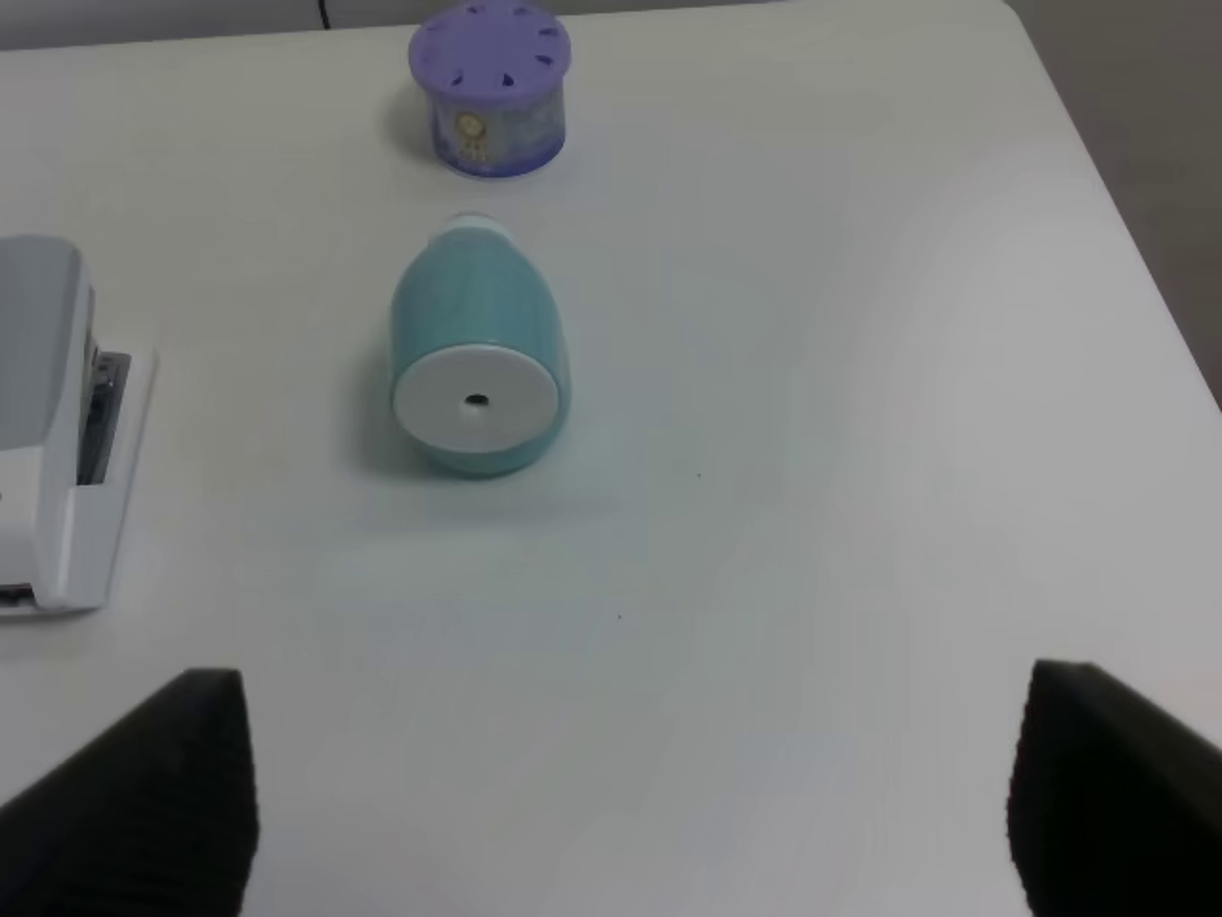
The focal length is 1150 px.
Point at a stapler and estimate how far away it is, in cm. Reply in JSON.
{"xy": [48, 449], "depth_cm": 39.4}
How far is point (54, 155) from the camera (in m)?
0.584
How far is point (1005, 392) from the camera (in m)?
0.481
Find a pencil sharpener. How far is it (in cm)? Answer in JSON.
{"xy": [474, 369], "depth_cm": 39.4}
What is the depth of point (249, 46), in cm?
64.4
